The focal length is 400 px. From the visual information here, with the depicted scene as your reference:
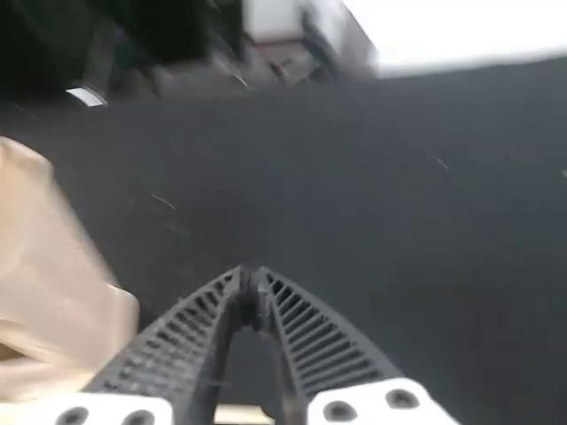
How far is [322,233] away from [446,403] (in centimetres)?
13.9

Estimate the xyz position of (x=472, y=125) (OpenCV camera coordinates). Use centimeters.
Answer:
(18.1, -7.6, 37.6)

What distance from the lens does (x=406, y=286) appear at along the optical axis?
0.291 meters

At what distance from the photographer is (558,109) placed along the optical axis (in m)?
0.387

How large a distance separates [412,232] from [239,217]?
0.449 feet

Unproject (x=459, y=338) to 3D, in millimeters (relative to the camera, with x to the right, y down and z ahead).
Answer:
(122, 89, 272)

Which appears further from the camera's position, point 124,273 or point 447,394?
point 124,273

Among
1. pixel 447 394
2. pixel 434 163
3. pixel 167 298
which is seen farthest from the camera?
pixel 434 163

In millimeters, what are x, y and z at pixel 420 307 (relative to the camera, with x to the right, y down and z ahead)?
(100, 71, 283)

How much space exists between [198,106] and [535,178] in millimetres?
310

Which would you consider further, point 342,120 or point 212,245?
point 342,120

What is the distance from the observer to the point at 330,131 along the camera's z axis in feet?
1.227

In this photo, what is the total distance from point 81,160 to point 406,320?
0.302m

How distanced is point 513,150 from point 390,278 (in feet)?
0.578

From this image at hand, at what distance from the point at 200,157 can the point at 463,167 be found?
0.230 metres

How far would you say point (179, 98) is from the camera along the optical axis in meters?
0.400

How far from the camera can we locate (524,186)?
1.109 ft

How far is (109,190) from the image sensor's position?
0.345 m

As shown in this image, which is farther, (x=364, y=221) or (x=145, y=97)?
(x=145, y=97)

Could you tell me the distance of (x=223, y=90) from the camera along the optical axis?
405 mm

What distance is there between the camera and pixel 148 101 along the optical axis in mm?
400

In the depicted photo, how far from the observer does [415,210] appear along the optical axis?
1.068ft

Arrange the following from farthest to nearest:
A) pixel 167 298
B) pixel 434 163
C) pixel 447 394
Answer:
pixel 434 163 → pixel 167 298 → pixel 447 394
